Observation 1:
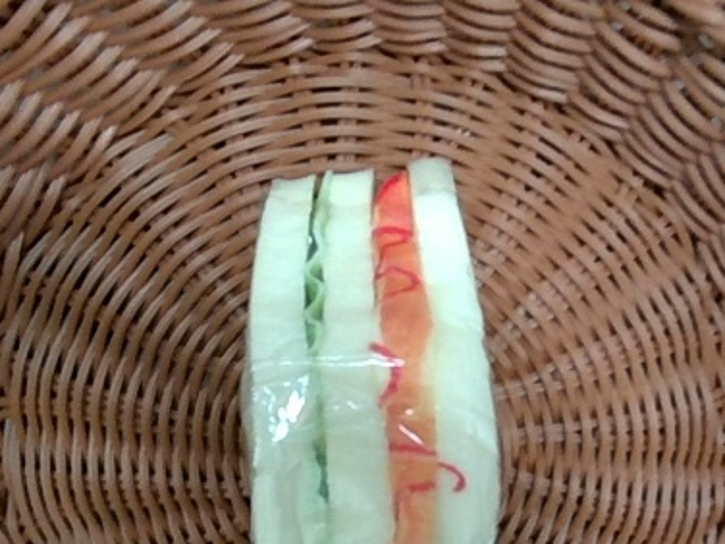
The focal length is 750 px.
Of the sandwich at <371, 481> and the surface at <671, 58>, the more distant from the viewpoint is the surface at <671, 58>.
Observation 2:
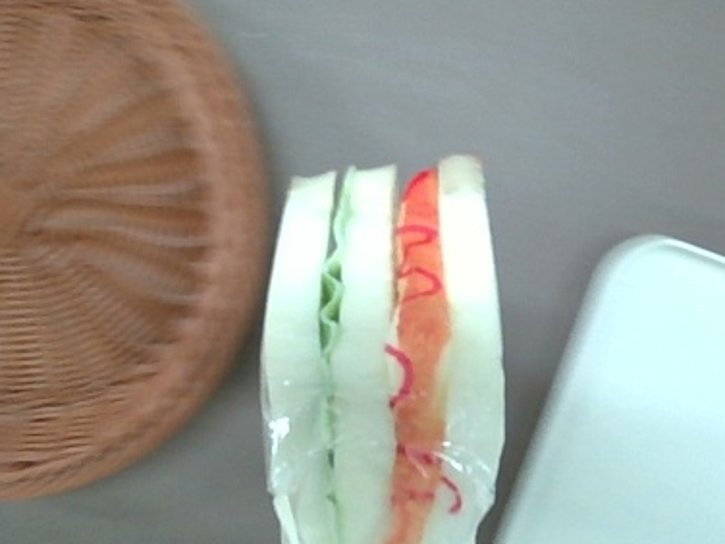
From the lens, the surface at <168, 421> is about 379mm away.
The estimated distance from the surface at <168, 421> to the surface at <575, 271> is 231mm.
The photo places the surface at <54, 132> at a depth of 418mm.
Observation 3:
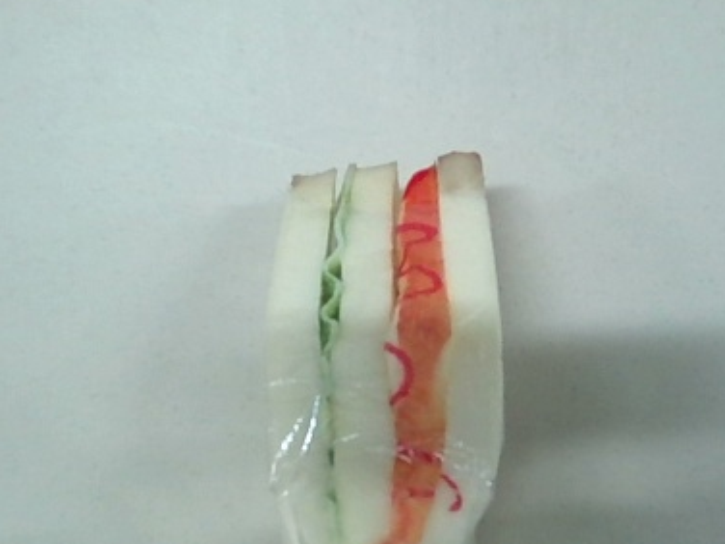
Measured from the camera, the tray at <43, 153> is 229mm away.
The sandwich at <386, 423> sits 134mm from the camera.
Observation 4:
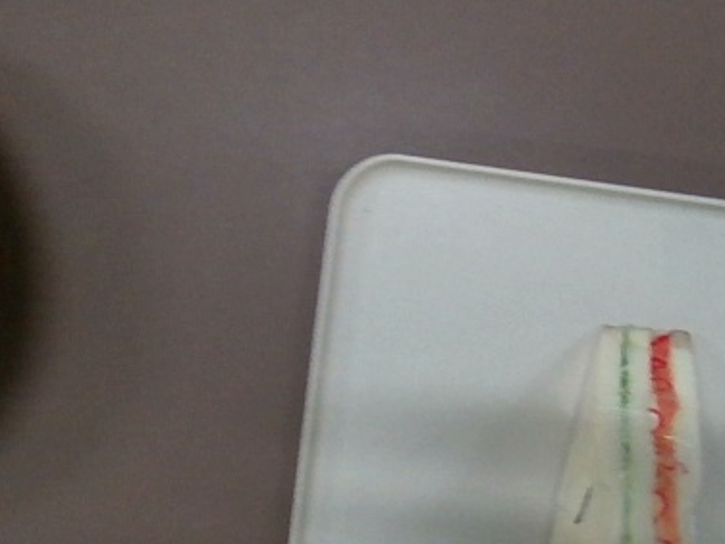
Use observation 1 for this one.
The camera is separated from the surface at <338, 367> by 144mm.
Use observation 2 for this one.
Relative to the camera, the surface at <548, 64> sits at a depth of 407mm.
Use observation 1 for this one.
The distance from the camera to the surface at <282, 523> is 133mm.
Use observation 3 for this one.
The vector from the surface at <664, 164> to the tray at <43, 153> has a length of 181mm.
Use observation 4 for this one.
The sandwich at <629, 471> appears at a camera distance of 400mm.
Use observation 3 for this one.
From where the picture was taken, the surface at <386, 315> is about 143mm away.
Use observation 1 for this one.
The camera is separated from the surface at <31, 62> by 191mm.
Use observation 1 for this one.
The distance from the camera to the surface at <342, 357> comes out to 145mm.
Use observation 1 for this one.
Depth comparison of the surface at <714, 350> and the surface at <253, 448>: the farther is the surface at <714, 350>.
